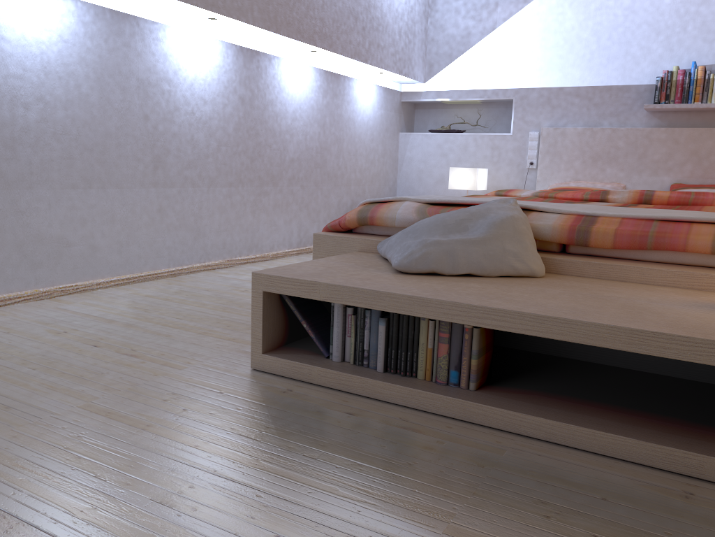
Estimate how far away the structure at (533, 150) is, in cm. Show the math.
Opposite edges: (534, 131), (531, 168)
Actual size: about 29.8 cm
Apparent size = sqrt((534 - 531)^2 + (168 - 131)^2) = 37 px
Focal length: about 620 px
Depth = focal length * actual size / apparent size = 620 * 29.8 / 37 = 499.4 cm
